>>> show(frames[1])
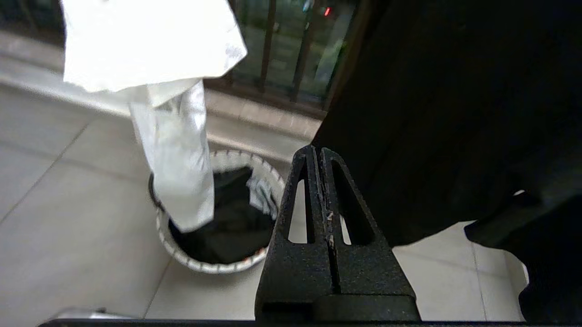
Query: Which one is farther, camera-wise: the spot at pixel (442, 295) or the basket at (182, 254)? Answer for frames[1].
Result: the spot at pixel (442, 295)
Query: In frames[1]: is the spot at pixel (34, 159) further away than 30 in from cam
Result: yes
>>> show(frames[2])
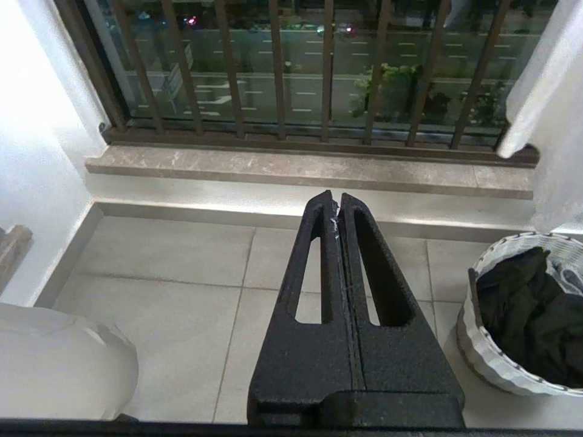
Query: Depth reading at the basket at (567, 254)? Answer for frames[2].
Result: approx. 37.3 in
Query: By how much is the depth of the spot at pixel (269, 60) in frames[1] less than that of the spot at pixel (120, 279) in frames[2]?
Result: 11.1 in
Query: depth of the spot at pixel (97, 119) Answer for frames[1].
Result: approx. 51.9 in
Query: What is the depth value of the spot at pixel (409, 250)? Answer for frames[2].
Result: approx. 52.4 in
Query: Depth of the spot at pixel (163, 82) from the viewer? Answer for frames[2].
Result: approx. 45.7 in
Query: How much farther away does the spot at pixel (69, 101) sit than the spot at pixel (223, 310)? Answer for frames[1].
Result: approx. 11.8 in
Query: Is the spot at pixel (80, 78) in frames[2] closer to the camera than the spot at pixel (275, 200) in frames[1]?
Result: no
